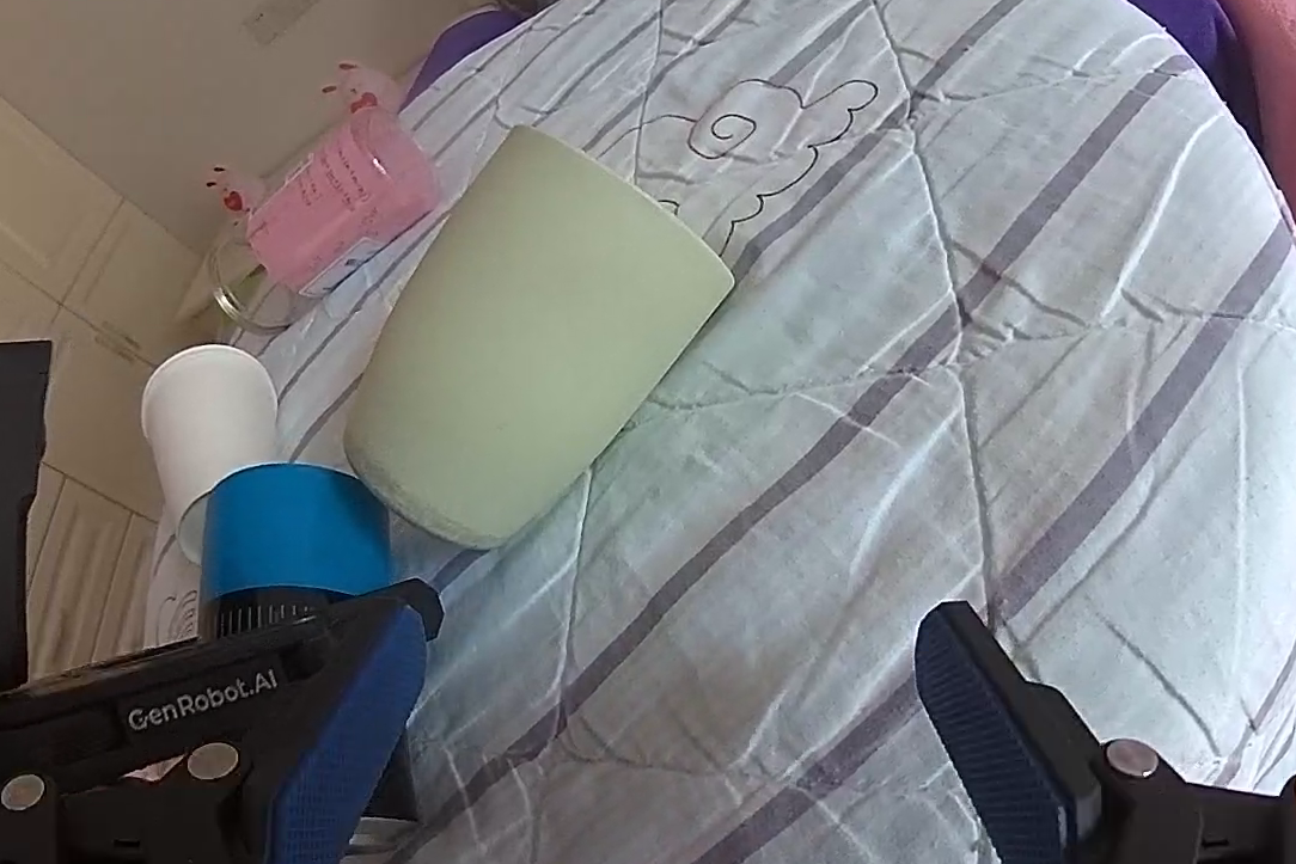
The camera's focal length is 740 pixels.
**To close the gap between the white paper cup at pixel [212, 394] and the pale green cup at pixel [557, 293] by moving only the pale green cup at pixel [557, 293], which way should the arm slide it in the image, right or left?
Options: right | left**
left

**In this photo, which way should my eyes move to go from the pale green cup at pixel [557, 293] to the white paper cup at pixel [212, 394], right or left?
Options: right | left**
left

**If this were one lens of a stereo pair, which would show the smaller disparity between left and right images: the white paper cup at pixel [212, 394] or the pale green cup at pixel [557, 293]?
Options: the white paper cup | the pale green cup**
the white paper cup

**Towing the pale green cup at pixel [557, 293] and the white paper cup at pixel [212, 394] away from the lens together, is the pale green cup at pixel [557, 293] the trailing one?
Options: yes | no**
yes

